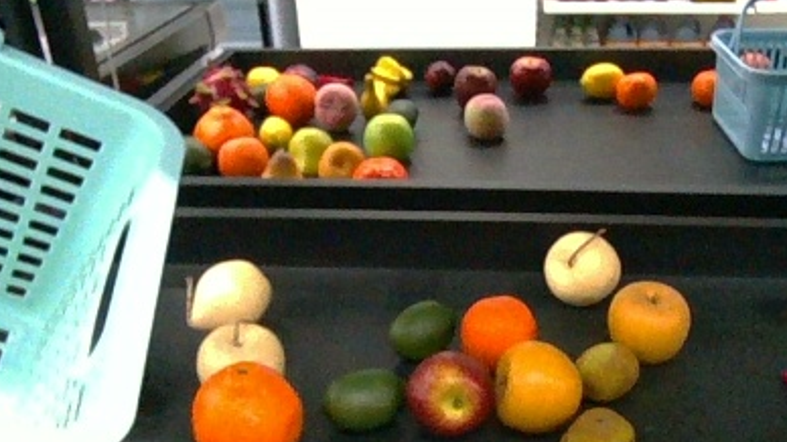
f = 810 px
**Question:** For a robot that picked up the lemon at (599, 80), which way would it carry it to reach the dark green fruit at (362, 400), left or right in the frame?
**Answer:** left

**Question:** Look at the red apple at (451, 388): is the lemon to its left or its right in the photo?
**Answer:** right

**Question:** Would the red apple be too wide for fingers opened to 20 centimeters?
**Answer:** no

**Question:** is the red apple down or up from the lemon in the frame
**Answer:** down

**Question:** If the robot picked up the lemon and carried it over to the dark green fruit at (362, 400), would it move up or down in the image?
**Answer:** down

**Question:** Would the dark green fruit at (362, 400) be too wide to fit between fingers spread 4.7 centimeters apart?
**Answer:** yes

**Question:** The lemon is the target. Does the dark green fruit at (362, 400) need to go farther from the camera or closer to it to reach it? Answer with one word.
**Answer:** farther

